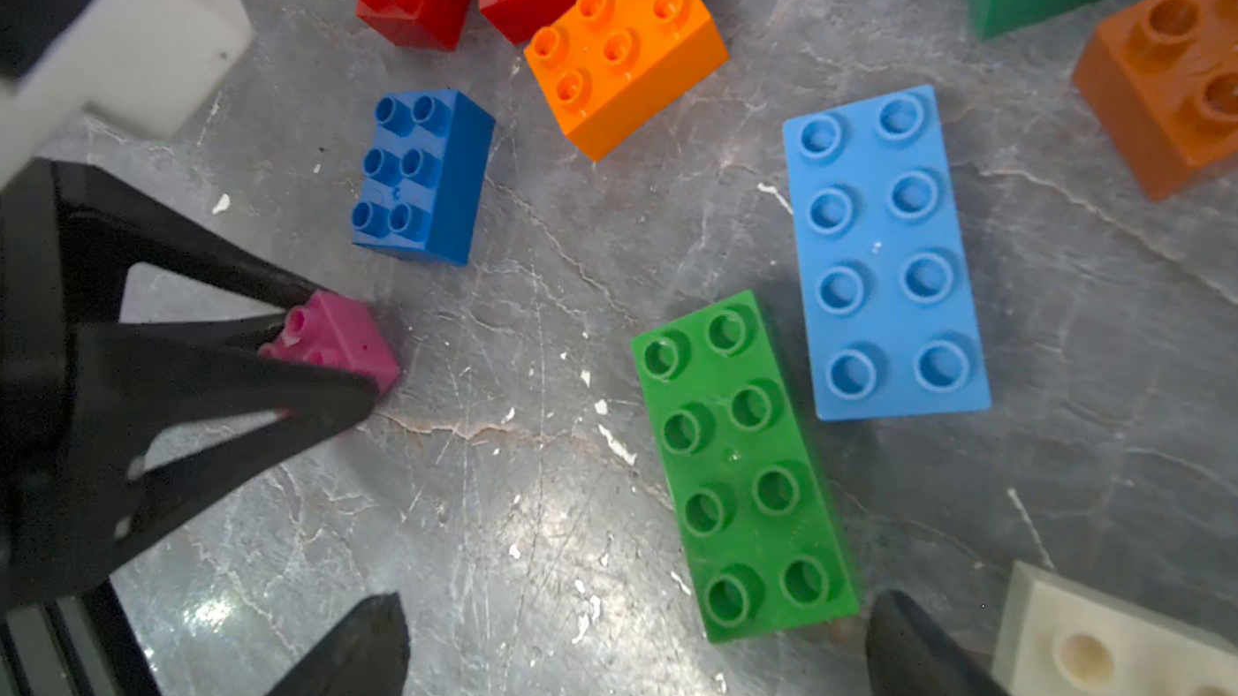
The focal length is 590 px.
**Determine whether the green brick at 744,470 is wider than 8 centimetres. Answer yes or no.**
no

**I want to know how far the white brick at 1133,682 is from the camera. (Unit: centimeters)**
approximately 9.4 centimetres

